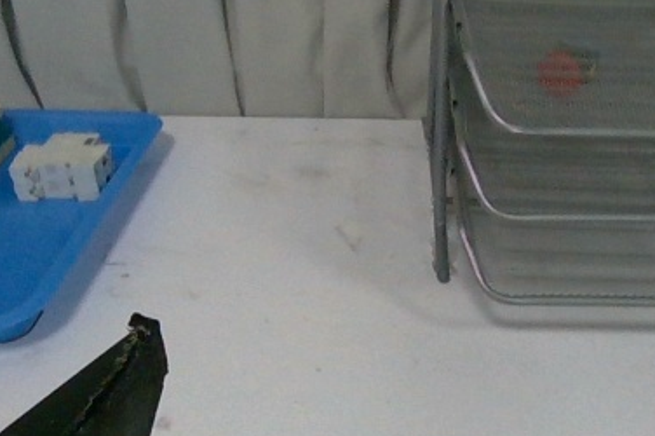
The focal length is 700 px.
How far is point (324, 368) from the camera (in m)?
0.446
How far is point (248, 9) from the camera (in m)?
0.678
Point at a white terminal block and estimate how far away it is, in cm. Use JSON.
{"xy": [70, 166], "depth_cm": 59.1}
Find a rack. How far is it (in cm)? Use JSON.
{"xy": [652, 180], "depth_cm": 65.0}
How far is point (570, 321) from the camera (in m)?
0.486
